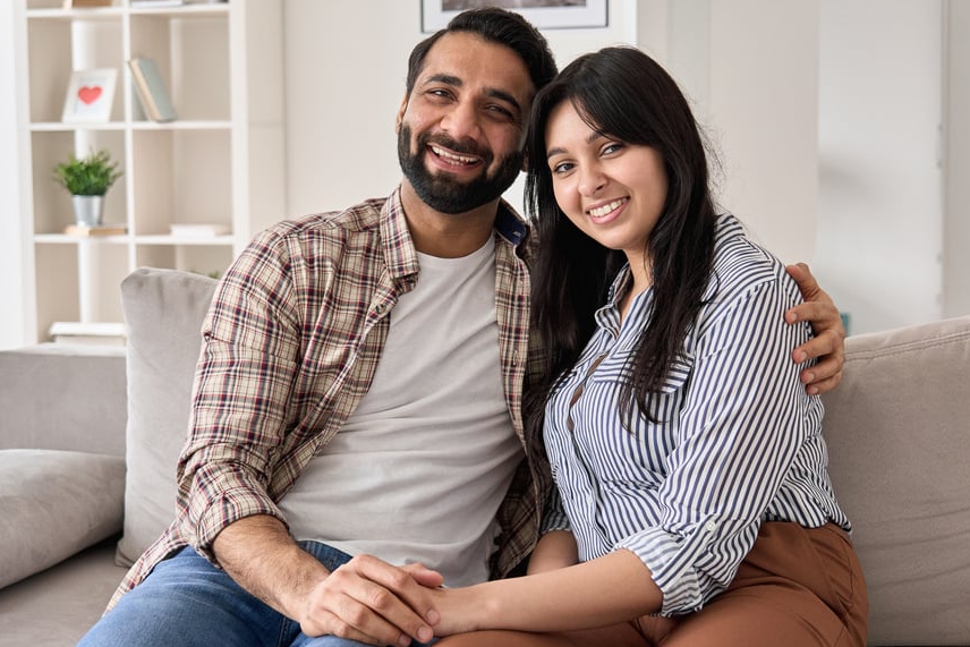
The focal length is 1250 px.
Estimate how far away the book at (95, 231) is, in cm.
449.2
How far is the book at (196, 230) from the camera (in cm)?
446.1
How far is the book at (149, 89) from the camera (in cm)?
442.2
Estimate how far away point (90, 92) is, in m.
4.582
